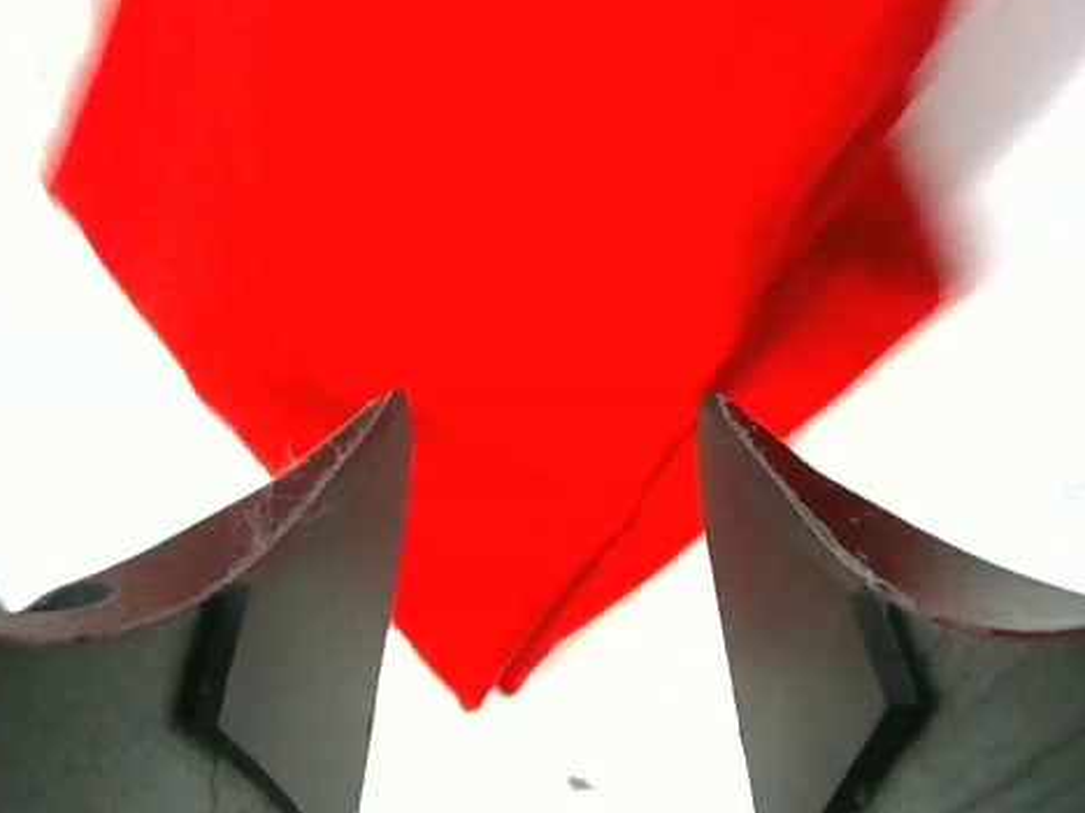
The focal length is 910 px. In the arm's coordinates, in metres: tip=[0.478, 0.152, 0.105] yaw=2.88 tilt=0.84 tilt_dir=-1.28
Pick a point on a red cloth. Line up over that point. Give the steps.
Red cloth: pixel (512, 49)
Where the gripper would land: (722, 329)
Error right in the picture ≈ -0.060 m
Error up in the picture ≈ 0.068 m
Picture right, in the arm's axes = (cos(yaw), sin(yaw)) = (cos(2.88), sin(2.88)) = (-0.966, 0.259)
Picture up, in the arm's axes = (-sin(yaw), cos(yaw)) = (-0.259, -0.966)
Move = error right × picture right + error up × picture up = -0.060 × (-0.966, 0.259) + 0.068 × (-0.259, -0.966) = (0.040, -0.081) m
Target = tip + move = (0.478, 0.152) + (0.040, -0.081) = (0.518, 0.071) m
Length of the move = √(0.040² + (-0.081)²) = 0.090 m
Already lined up (within 0.02 m)? 0.090 ≥ 0.02, so no
